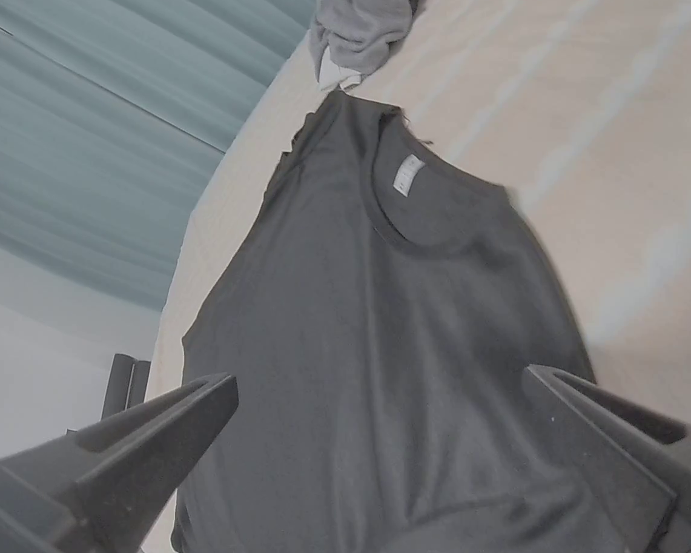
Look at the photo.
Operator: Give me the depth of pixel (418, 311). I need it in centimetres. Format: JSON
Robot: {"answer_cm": 19.0}
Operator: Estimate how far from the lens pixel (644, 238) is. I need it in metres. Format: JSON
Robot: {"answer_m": 0.098}
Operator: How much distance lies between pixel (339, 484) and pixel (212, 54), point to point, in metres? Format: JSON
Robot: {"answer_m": 1.678}
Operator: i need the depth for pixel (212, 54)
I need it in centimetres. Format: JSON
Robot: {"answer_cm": 121.0}
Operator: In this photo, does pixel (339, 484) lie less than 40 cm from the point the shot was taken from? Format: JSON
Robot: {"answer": true}
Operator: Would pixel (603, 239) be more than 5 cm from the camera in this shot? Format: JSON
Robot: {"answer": true}
